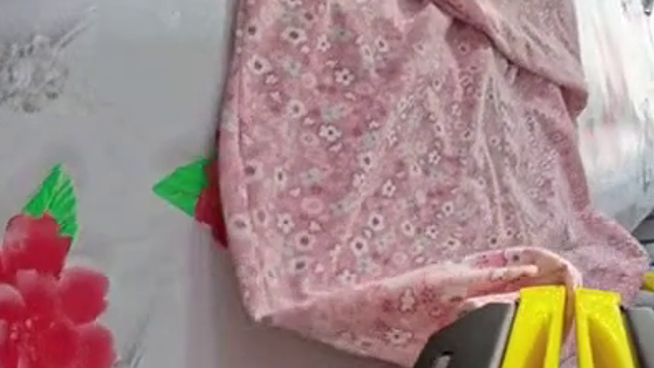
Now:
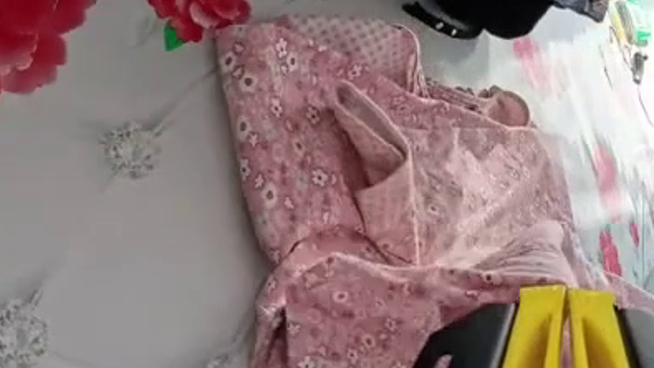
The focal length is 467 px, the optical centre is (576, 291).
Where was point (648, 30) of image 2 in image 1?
out of view
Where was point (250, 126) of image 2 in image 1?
out of view
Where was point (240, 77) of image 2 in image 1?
out of view
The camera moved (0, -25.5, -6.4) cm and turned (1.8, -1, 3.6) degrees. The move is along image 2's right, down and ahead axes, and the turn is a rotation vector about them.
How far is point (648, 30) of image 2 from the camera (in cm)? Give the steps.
Same point in image 1: out of view, so can't triangulate
Depth ≈ 204.4 cm
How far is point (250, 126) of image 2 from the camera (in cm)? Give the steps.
Same point in image 1: out of view, so can't triangulate
Depth ≈ 27.0 cm
